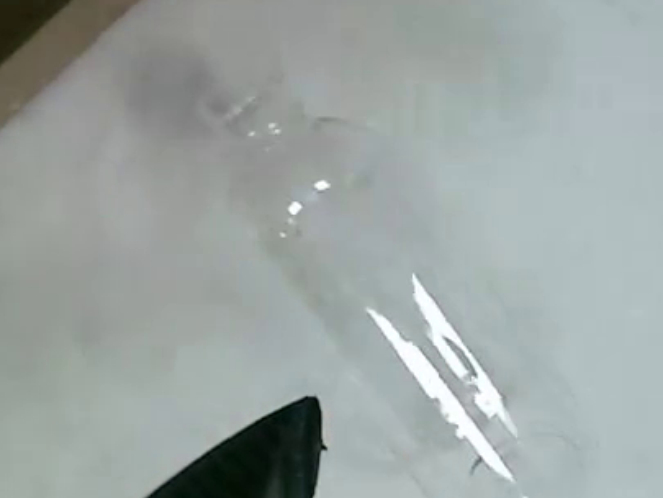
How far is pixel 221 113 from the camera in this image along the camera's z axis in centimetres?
17.2

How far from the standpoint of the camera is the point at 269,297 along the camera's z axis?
0.180m

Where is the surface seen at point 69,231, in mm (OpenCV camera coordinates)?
(-58, -4, 169)

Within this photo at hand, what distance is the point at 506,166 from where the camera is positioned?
0.618ft

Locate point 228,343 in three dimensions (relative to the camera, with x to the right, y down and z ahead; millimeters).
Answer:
(-25, 23, 180)

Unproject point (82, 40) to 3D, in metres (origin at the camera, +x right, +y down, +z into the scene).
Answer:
(-0.052, -0.043, 0.161)

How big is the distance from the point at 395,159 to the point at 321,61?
0.094 feet

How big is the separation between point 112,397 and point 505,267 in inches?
4.07

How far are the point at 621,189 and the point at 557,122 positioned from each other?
0.087 ft

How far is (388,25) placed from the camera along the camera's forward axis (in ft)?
0.581

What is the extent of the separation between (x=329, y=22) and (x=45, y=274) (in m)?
0.086

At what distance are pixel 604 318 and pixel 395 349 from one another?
0.061m

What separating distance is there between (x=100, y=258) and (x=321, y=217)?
52 millimetres

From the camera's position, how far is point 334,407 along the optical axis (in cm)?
18.8

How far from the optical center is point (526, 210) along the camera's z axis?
0.627 ft

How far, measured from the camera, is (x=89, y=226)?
0.170 m

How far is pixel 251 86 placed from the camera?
0.172 meters

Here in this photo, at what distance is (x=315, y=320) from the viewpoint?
18.3 centimetres
